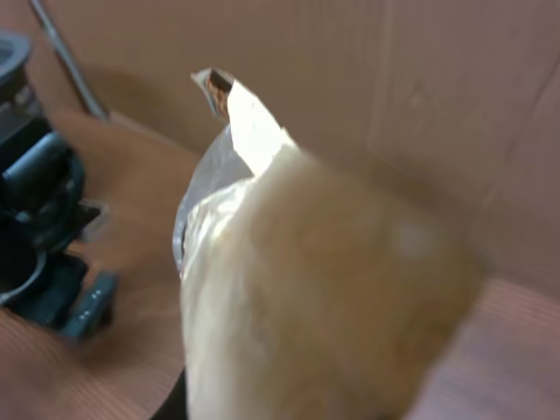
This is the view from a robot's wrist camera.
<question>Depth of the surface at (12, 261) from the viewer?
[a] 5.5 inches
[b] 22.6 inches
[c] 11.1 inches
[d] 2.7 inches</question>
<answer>[c]</answer>
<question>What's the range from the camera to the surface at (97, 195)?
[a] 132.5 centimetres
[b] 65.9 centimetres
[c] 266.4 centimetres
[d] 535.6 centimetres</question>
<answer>[b]</answer>
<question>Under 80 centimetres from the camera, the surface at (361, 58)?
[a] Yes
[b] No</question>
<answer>[a]</answer>
